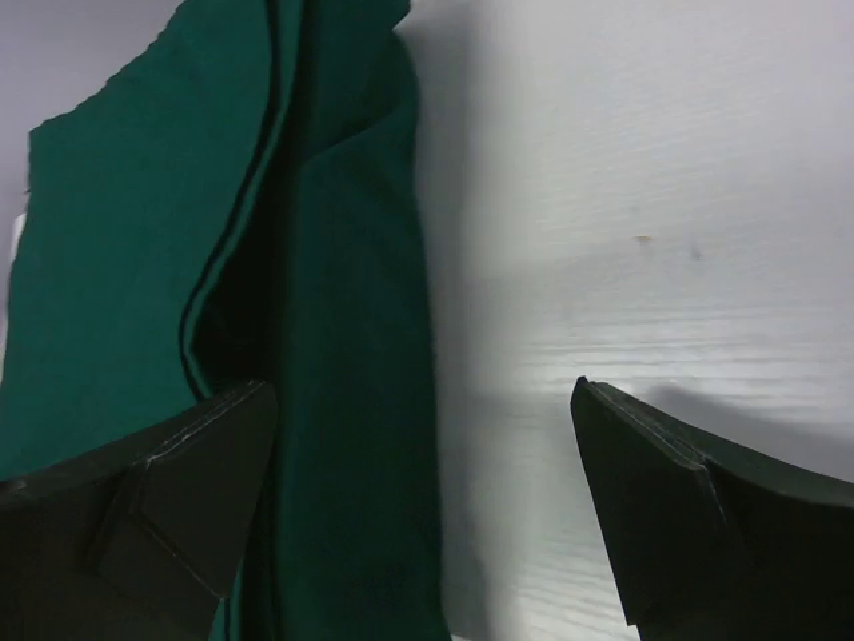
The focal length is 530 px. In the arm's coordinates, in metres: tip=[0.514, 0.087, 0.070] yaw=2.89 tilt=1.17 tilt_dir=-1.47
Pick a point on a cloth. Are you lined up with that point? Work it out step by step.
Cloth: at (223, 234)
Where the gripper would land if lowered vertically: (514, 391)
Error right in the image ~ -0.062 m
Error up in the image ~ 0.051 m
Image right, in the arm's axes = (cos(yaw), sin(yaw)) = (cos(2.89), sin(2.89)) = (-0.969, 0.249)
Image up, in the arm's axes = (-sin(yaw), cos(yaw)) = (-0.249, -0.969)
Move = error right * image right + error up * image up = -0.062 * (-0.969, 0.249) + 0.051 * (-0.249, -0.969) = (0.047, -0.065) m
Target = tip + move = (0.514, 0.087) + (0.047, -0.065) = (0.561, 0.022) m
Distance to move = sqrt(0.047**2 + (-0.065)**2) = 0.080 m
Lined up (within 0.02 m)? 0.080 >= 0.02, so no
